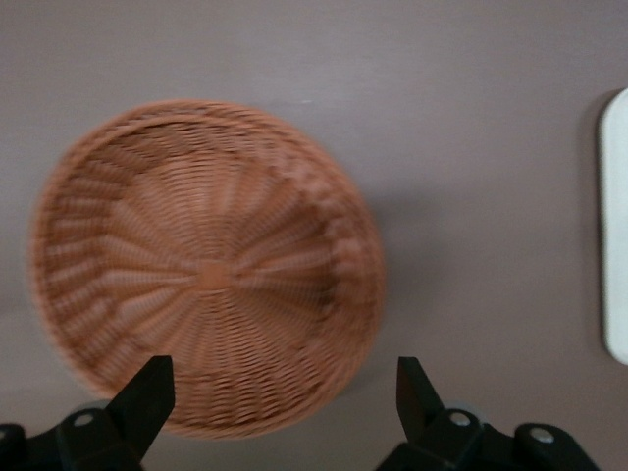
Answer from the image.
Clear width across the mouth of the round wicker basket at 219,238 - 0.27 m
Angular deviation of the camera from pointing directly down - 12 deg
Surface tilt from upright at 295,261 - 89 deg
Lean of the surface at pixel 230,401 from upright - 41 deg
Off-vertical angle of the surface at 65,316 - 34 deg
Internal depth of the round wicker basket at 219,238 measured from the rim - 0.05 m
